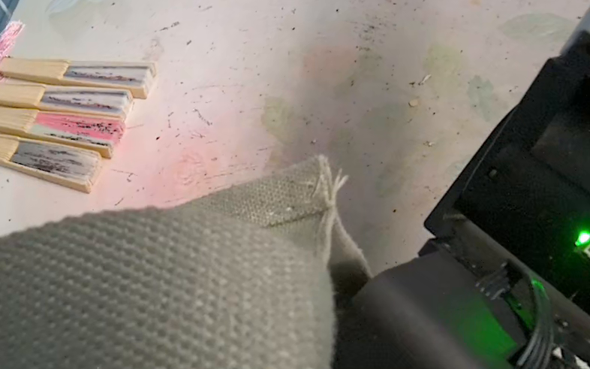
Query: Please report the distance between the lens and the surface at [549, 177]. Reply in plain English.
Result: The distance from the camera to the surface at [549, 177] is 7.4 inches.
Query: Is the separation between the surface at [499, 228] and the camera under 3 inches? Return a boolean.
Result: False
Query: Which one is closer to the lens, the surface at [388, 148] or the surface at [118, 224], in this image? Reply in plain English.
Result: Of the surface at [388, 148] and the surface at [118, 224], the camera is closer to the surface at [118, 224].
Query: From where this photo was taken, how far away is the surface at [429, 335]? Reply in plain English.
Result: The z-distance from the camera to the surface at [429, 335] is 4.6 inches.
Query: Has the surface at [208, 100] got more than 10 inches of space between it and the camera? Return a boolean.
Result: True
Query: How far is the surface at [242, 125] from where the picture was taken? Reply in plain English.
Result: Measured from the camera, the surface at [242, 125] is 18.7 inches away.
